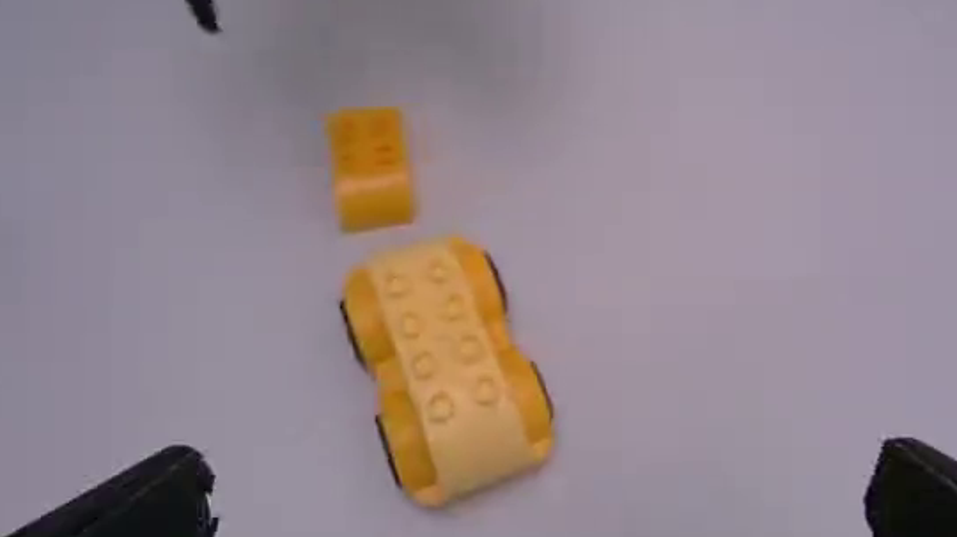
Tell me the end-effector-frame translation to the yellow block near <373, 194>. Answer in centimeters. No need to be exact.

It's 7 cm left, 4 cm down and 20 cm forward.

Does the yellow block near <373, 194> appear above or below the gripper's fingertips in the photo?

The yellow block near <373, 194> appears above the gripper's fingertips in the photo.

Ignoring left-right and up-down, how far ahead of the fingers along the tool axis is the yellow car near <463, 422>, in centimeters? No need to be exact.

Looks like 11 cm.

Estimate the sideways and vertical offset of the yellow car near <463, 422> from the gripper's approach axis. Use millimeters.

To line the gripper up with the yellow car near <463, 422> in its own frame, it should move 26 mm left and 85 mm down.

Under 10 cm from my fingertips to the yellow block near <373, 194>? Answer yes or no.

no

